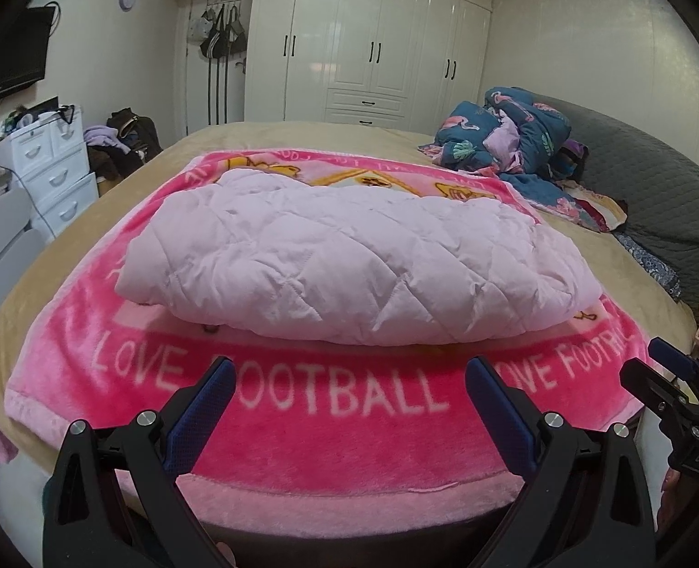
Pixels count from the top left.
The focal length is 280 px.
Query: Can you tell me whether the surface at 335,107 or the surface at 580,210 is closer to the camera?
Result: the surface at 580,210
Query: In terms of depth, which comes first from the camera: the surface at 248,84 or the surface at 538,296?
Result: the surface at 538,296
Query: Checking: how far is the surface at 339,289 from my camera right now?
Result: 0.24 meters
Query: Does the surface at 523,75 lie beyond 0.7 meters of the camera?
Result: yes
